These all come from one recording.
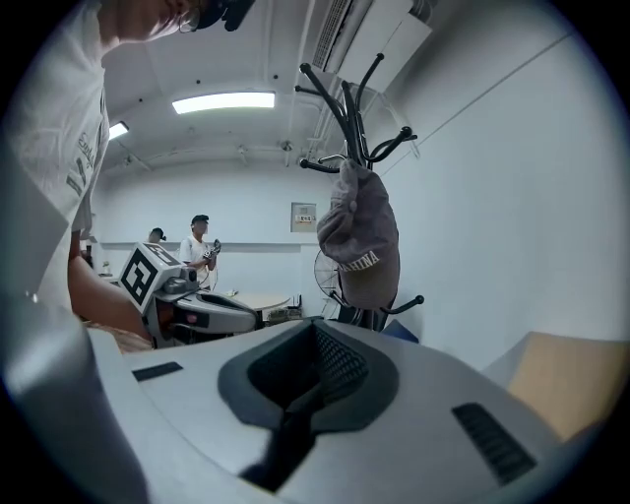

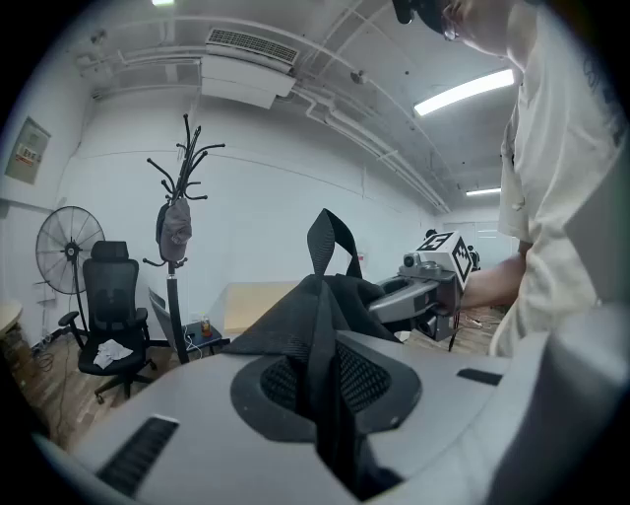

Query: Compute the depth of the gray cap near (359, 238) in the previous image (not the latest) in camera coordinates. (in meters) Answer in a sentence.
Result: The depth of the gray cap near (359, 238) in the previous image (not the latest) is 0.21 m.
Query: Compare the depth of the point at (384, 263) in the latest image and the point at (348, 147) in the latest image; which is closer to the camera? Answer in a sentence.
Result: Weighing the point at (384, 263) in the latest image against the point at (348, 147) in the latest image for camera distance, the nearer is the point at (348, 147) in the latest image.
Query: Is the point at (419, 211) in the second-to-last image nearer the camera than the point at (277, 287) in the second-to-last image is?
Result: Yes
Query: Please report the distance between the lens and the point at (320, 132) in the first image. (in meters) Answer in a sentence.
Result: The point at (320, 132) in the first image appears at a camera distance of 1.95 m.
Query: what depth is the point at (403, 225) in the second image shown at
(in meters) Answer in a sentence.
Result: Measured from the camera, the point at (403, 225) in the second image shown is 3.14 m away.
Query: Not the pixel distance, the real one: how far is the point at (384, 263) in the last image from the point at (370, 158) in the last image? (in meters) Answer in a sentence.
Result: The 3D distance between the point at (384, 263) in the last image and the point at (370, 158) in the last image comes to 2.10 m.
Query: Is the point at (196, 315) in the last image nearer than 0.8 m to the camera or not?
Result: No
